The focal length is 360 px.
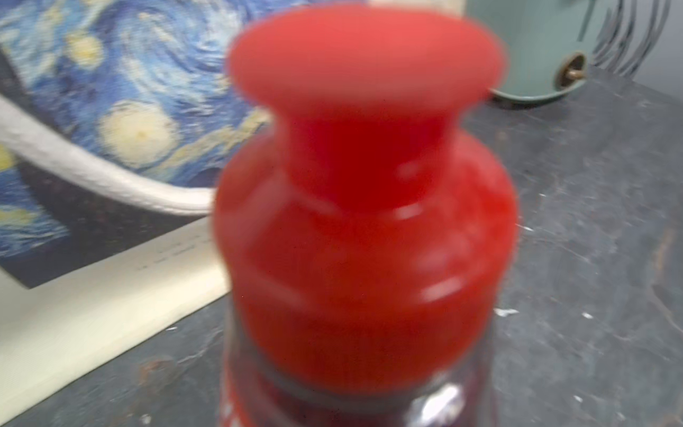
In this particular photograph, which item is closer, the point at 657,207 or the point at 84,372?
the point at 84,372

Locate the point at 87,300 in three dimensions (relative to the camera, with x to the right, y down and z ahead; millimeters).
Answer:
(-150, 48, 218)

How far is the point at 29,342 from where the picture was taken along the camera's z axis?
0.22m

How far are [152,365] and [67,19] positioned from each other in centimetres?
18.1

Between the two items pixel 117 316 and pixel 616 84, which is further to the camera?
pixel 616 84

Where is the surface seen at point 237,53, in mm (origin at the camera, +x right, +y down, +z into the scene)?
(-49, -72, 170)

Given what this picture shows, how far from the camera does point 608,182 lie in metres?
0.33

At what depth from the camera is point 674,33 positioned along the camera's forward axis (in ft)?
1.49

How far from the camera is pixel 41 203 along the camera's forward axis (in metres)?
0.16

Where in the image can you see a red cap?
[362,209]

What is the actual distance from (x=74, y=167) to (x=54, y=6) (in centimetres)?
6.0

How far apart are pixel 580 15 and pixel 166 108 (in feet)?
1.31

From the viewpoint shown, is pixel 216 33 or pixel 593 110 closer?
pixel 216 33

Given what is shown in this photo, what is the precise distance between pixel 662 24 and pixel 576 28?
0.756ft

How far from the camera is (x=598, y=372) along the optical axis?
21.2 centimetres

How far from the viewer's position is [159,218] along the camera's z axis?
199 millimetres

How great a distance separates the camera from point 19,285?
0.608ft

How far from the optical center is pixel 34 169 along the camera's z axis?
0.506ft
